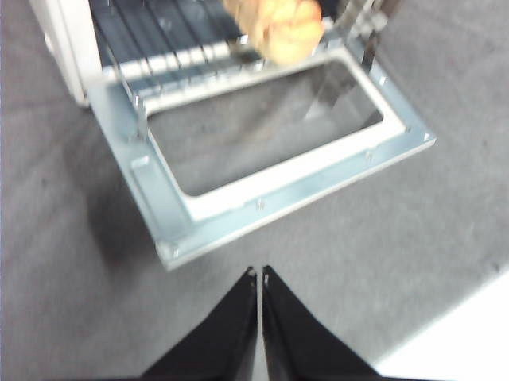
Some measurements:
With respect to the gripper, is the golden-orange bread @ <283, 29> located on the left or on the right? It's right for the golden-orange bread @ <283, 29>.
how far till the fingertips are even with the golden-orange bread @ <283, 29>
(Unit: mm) It's 194 millimeters.
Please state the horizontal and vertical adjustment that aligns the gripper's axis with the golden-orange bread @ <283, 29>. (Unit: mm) The gripper should go 18 millimeters right and 91 millimeters up.
